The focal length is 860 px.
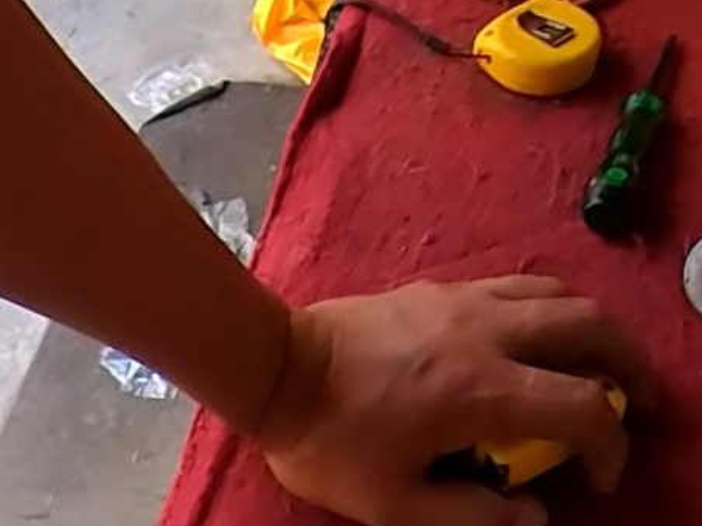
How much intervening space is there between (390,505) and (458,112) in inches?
10.80

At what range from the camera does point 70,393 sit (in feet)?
4.51

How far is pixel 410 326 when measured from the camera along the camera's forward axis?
363 mm

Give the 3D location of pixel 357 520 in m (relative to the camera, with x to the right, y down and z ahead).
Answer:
(0.003, 0.105, 0.355)

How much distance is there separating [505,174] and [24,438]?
1071 mm

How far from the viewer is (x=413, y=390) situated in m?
0.34

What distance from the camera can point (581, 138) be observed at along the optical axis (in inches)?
20.29

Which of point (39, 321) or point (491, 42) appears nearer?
point (491, 42)

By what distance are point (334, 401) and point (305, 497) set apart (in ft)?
0.15

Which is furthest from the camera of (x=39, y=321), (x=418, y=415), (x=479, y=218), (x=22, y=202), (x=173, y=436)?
(x=39, y=321)

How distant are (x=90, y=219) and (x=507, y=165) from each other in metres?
0.27

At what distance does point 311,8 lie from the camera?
1.82m

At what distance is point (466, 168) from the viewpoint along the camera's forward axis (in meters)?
0.50

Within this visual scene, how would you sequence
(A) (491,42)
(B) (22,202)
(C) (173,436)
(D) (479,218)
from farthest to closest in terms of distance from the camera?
(C) (173,436) → (A) (491,42) → (D) (479,218) → (B) (22,202)

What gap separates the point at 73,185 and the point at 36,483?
110.6 cm

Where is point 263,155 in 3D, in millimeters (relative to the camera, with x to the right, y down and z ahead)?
(-178, -217, 1747)

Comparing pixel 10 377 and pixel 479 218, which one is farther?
pixel 10 377

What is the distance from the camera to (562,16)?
1.821ft

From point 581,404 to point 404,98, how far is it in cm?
27.7

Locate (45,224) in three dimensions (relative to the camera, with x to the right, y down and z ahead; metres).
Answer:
(-0.111, -0.014, 0.311)

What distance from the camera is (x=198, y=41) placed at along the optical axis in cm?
192.0

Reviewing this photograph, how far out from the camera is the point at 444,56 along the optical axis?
0.58 meters

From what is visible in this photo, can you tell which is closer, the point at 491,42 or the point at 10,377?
the point at 491,42
